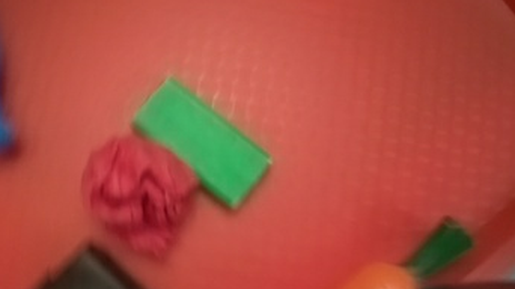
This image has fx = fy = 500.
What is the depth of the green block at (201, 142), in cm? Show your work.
Actual size ~ 6.0 cm
Edge pixels: (147, 99), (253, 184)
Size in the image = sqrt((253 - 147)**2 + (184 - 99)**2) = 136 px
Distance = focal length * actual size / size in the image = 500 * 6.0 / 136 = 22.1 cm
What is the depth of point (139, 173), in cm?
19.6
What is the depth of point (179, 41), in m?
0.243
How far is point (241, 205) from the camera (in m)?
0.228
